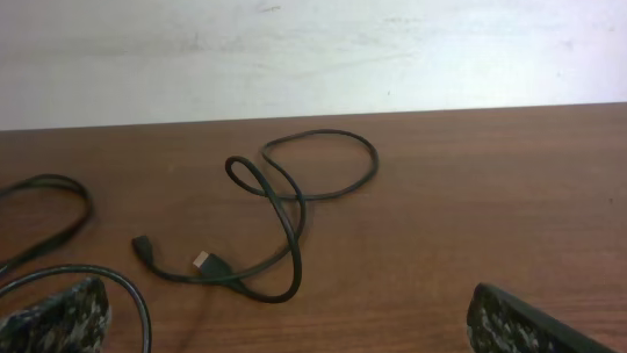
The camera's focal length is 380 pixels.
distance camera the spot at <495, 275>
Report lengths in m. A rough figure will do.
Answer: The spot at <495, 275> sits about 0.33m away.
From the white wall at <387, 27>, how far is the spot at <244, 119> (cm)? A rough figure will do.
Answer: Roughly 26cm in a straight line.
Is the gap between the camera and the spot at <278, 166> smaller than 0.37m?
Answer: nope
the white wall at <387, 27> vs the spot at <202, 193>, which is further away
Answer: I think the white wall at <387, 27>.
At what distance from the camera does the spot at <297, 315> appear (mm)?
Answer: About 295mm from the camera.
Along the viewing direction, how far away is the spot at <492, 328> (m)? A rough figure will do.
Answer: Around 0.09m.
